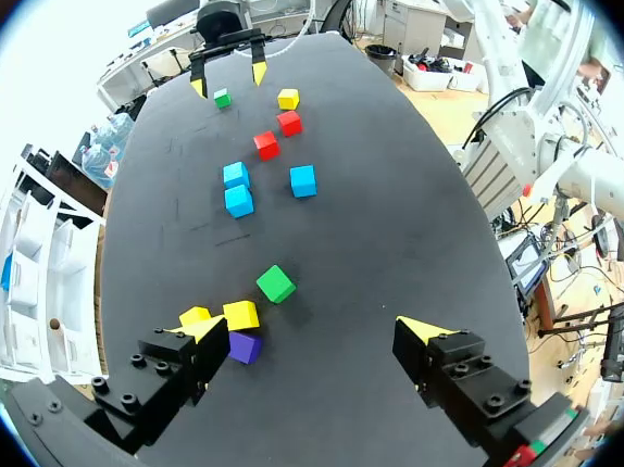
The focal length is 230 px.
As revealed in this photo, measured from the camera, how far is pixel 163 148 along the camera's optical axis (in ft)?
1.314

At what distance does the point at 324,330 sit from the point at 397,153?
0.280 metres

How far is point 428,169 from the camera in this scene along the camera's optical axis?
12.38 inches

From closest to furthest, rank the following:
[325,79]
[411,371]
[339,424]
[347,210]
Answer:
[411,371] → [339,424] → [347,210] → [325,79]

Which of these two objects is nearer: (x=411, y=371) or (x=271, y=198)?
(x=411, y=371)

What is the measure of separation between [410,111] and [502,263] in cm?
31.7

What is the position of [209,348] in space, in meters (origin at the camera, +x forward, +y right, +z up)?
(0.082, -0.044, -0.049)

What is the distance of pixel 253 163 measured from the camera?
34.8 cm

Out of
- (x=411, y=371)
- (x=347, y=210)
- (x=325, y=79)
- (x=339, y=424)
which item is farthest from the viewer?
(x=325, y=79)

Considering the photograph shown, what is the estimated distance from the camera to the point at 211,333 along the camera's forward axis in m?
0.086

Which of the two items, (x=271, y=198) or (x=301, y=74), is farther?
(x=301, y=74)

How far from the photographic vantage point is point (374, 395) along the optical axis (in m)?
0.210

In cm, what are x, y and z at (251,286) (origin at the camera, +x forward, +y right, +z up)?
(27.5, -7.6, -6.6)

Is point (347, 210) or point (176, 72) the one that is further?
point (176, 72)

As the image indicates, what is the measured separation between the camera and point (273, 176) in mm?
334

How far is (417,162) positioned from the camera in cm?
32.1

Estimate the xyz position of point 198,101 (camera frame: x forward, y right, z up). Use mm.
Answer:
(454, -284, 333)

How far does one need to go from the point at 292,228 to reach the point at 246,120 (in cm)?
25.6

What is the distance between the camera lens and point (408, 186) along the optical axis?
307 mm

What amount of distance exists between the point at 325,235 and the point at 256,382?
20.8 centimetres

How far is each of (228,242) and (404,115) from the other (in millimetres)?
377

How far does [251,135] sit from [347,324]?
343mm

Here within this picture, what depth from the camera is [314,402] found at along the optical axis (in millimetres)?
215
